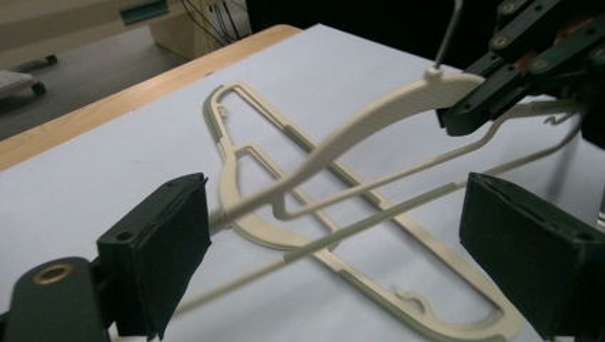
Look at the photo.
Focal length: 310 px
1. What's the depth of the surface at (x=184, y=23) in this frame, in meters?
Around 1.609 meters.
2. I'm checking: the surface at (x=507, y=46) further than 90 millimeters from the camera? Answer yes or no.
yes
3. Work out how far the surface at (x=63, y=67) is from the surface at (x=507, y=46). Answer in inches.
Best guess: 85.1 inches.
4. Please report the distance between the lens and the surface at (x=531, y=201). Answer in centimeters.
Depth: 7.4 centimeters.
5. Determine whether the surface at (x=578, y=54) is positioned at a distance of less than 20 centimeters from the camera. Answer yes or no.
yes
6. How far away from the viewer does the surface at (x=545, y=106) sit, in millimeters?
It's about 152 millimeters away.
